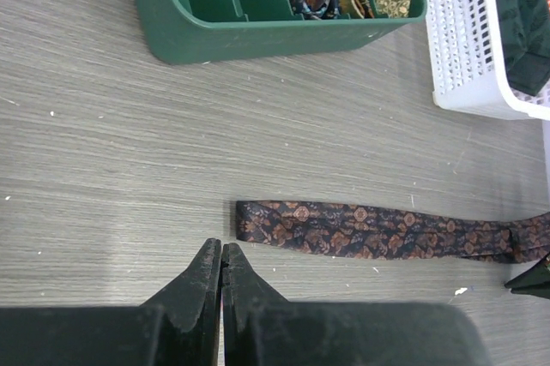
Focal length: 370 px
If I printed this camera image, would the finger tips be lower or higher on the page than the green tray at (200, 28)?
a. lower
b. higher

a.

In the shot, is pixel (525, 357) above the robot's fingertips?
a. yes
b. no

b.

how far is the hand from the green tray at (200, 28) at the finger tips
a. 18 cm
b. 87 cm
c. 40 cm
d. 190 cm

a.

